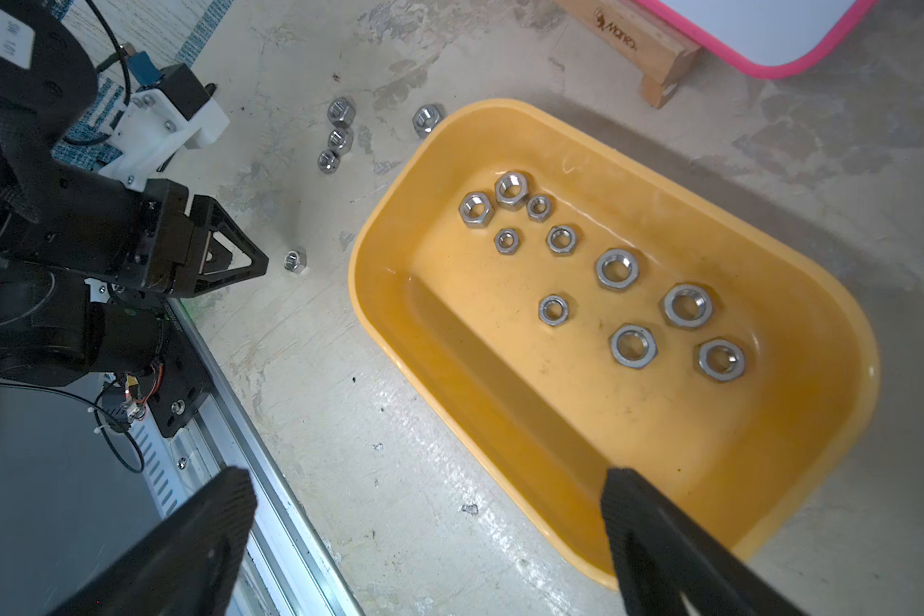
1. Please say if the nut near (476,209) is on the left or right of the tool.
Compared with the jaws, the nut near (476,209) is off to the right.
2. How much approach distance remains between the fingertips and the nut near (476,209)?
Ignoring sideways offset, the nut near (476,209) is ahead of the fingertips along the tool axis by 22.8 cm.
